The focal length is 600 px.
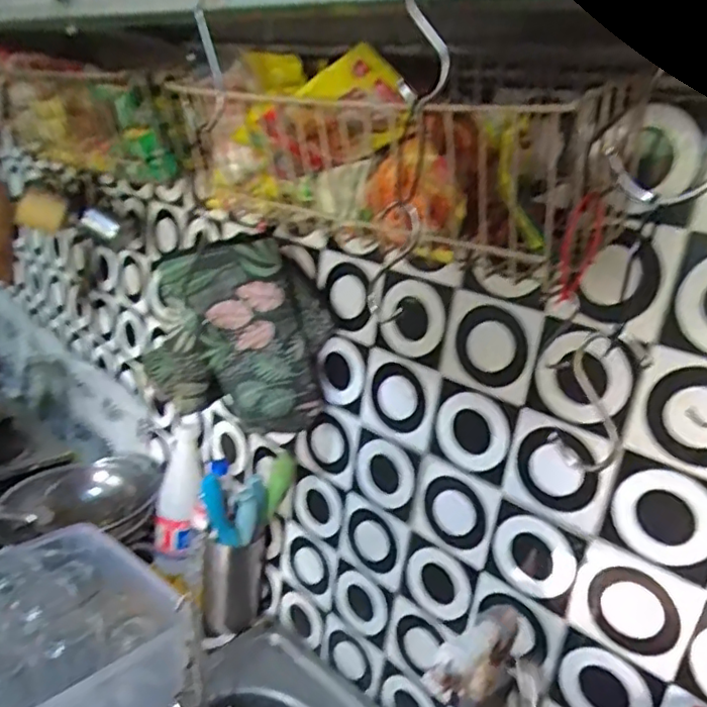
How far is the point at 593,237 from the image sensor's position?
48.9cm

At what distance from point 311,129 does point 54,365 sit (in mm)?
1031

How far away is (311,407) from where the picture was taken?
75.2cm

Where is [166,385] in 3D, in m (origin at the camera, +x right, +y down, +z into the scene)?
(-0.236, 0.040, 0.752)

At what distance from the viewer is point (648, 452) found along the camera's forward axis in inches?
21.04

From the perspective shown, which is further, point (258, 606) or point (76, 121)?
point (258, 606)

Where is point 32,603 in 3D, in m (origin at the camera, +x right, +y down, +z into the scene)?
(-0.419, 0.326, 0.780)

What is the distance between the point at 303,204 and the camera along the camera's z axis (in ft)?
1.866

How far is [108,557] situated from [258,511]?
10.28 inches

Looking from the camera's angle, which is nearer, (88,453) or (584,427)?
(584,427)

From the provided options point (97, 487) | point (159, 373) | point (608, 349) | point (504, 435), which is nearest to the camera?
point (608, 349)

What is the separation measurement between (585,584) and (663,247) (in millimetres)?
334

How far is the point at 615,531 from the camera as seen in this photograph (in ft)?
1.865

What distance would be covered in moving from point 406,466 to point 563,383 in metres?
0.234

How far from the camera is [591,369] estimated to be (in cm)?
55.4

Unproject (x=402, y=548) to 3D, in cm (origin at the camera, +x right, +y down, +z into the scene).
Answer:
(6.2, 24.6, 75.1)

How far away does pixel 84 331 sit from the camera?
1.257m

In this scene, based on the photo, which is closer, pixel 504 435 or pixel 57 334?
pixel 504 435

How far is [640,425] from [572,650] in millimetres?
256

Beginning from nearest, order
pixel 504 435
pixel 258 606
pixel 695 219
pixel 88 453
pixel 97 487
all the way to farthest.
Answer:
pixel 695 219 < pixel 504 435 < pixel 258 606 < pixel 97 487 < pixel 88 453

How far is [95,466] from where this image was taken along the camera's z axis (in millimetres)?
1160

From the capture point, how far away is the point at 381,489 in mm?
764

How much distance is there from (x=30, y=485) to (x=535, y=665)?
35.19 inches
